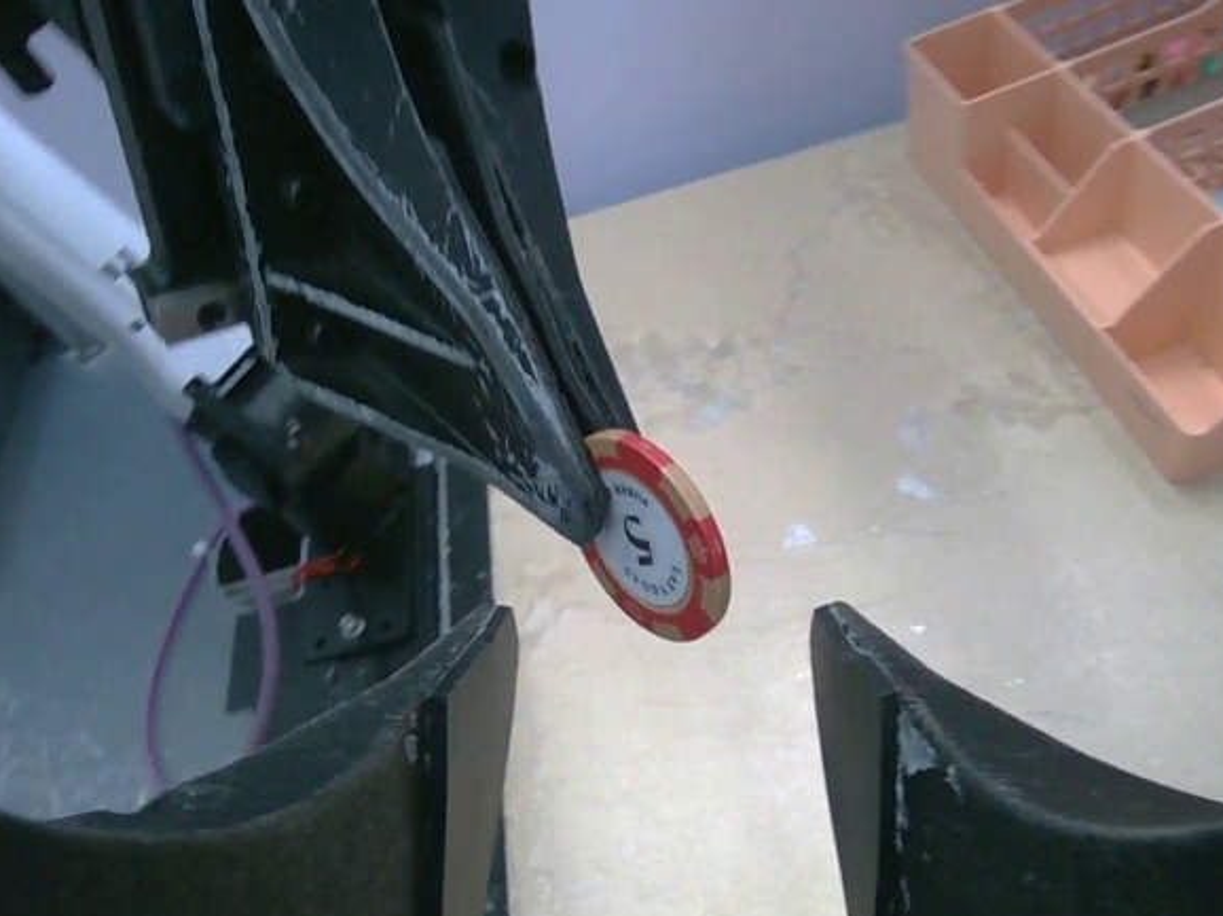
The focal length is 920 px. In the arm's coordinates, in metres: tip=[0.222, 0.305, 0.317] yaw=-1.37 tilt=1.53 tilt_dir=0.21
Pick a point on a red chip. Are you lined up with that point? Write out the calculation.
Red chip: pixel (659, 561)
Going straight down, the gripper lands at: (675, 642)
Error right in the picture ≈ -0.001 m
Error up in the picture ≈ 0.011 m
Picture right, in the arm's axes = (cos(yaw), sin(yaw)) = (cos(-1.37), sin(-1.37)) = (0.199, -0.980)
Picture up, in the arm's axes = (-sin(yaw), cos(yaw)) = (0.980, 0.199)
Move = error right · picture right + error up · picture up = -0.001 · (0.199, -0.980) + 0.011 · (0.980, 0.199) = (0.011, 0.003) m
Goal = tip + move = (0.222, 0.305) + (0.011, 0.003) = (0.233, 0.308) m
Distance to move = √(0.011² + 0.003²) = 0.011 m
Lined up (within 0.02 m)? 0.011 < 0.02, so yes
